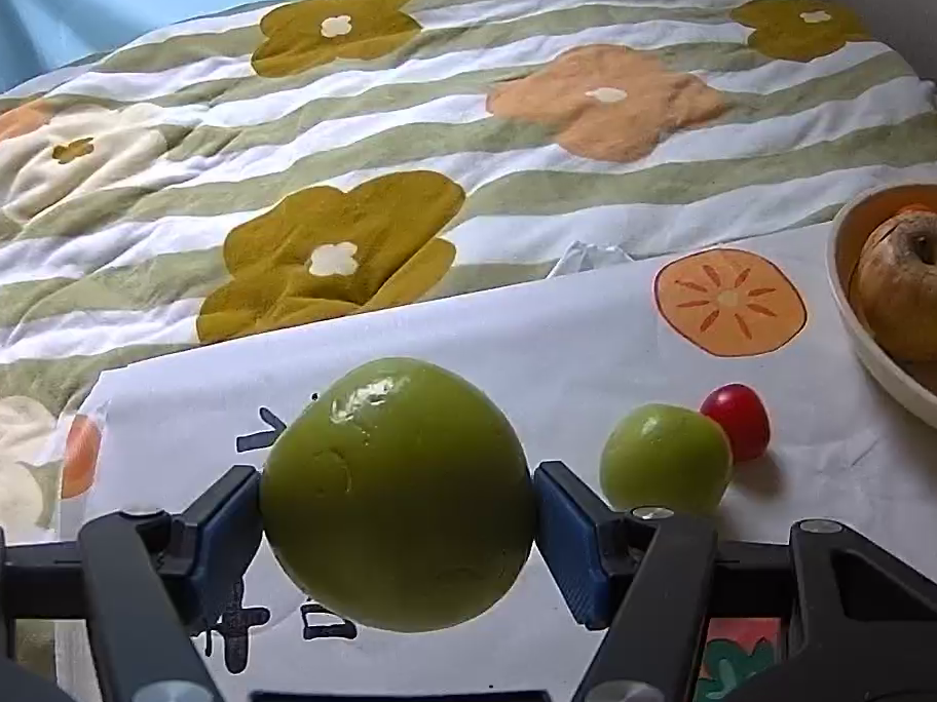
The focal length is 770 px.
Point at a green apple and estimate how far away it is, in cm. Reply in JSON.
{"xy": [397, 493], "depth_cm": 12.9}
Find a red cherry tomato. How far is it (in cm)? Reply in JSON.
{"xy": [733, 404], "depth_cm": 31.2}
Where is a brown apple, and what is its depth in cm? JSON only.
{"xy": [922, 288], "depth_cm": 29.4}
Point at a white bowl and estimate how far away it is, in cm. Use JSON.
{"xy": [927, 395], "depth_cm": 27.9}
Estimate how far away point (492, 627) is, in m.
0.281
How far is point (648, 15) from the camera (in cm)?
106.4
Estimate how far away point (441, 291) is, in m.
0.672
